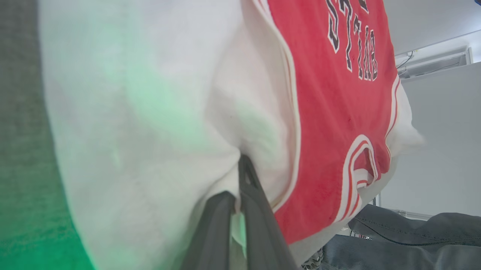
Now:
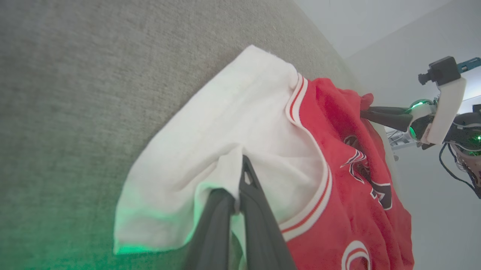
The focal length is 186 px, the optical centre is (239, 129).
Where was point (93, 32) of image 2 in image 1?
out of view
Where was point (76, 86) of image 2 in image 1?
out of view
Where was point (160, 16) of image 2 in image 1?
out of view
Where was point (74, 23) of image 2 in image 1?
out of view
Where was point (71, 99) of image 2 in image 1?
out of view
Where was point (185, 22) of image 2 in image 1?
out of view
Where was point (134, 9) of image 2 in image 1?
out of view
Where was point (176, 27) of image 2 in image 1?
out of view
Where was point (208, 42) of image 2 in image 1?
out of view
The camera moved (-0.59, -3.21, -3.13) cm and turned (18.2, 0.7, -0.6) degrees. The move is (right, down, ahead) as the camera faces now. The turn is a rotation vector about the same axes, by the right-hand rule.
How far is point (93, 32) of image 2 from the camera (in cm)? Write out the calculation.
Same point in image 1: out of view, so can't triangulate
Depth ~ 8.5 cm
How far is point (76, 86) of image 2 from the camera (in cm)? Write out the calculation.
Same point in image 1: out of view, so can't triangulate
Depth ~ 7.7 cm
